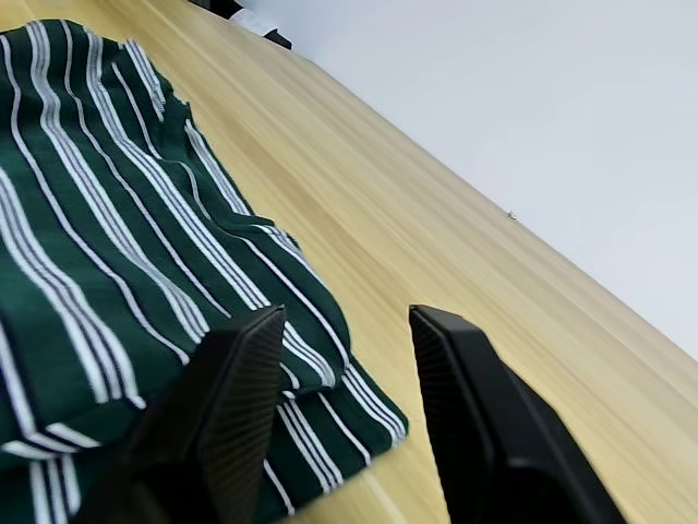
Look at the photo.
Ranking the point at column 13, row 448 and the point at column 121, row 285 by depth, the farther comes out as the point at column 121, row 285.
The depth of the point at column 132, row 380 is 10 centimetres.
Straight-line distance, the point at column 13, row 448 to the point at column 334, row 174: 34 centimetres.
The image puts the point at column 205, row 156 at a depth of 25 centimetres.
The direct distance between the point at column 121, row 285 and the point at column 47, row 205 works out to 6 centimetres.
